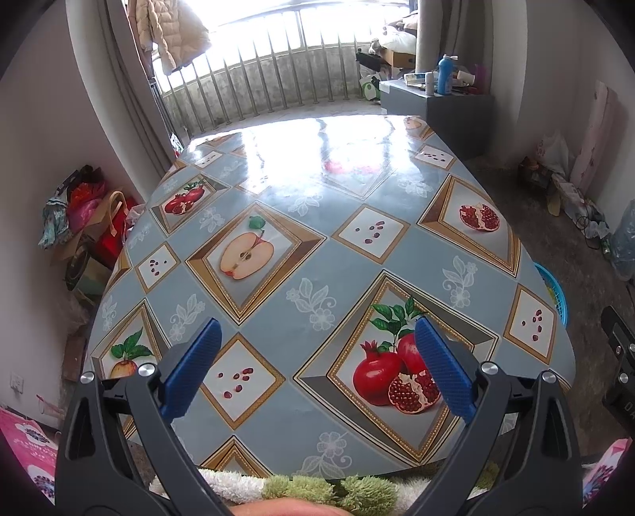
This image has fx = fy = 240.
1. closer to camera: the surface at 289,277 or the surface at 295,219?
the surface at 289,277
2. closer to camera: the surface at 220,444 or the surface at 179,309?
the surface at 220,444
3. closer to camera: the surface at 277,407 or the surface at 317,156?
the surface at 277,407
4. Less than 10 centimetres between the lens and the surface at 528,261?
no
